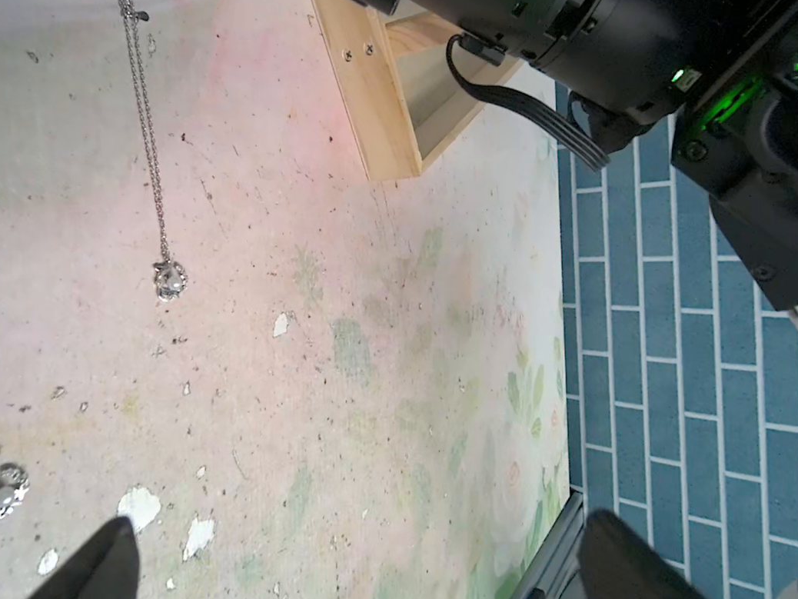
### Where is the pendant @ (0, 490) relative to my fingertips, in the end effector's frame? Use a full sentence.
The hand-frame displacement from the fingertips to the pendant @ (0, 490) is 11.4 cm to the left, 5.6 cm down and 4.9 cm forward.

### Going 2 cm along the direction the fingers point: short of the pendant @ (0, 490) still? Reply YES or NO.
YES.

